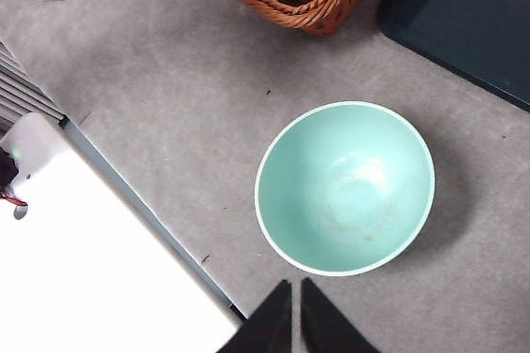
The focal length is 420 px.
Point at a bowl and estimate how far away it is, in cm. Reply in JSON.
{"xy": [345, 188], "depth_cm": 33.2}
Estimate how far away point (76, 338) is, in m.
0.37
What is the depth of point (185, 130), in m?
0.40
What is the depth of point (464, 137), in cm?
31.4
